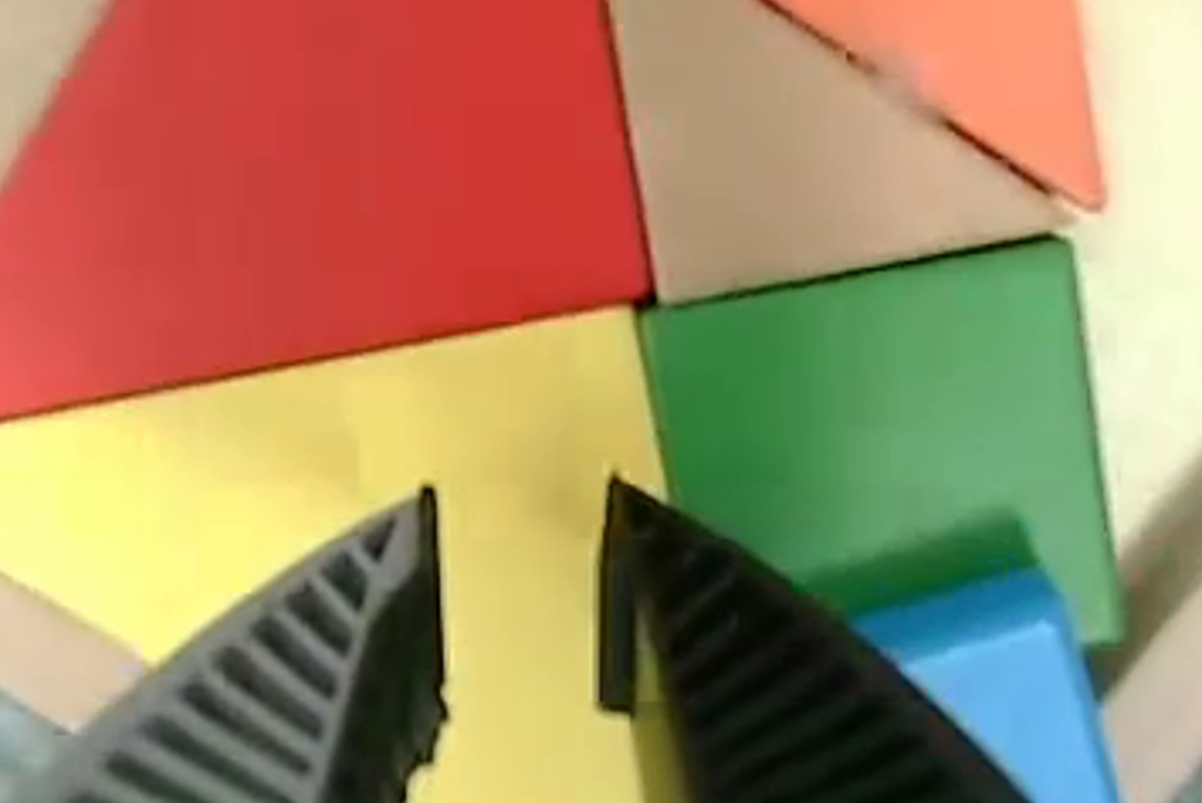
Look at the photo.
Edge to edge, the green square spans 3.5 cm.
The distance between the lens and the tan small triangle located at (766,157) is 12.2 cm.
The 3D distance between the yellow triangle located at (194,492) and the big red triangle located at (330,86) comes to 3.6 cm.
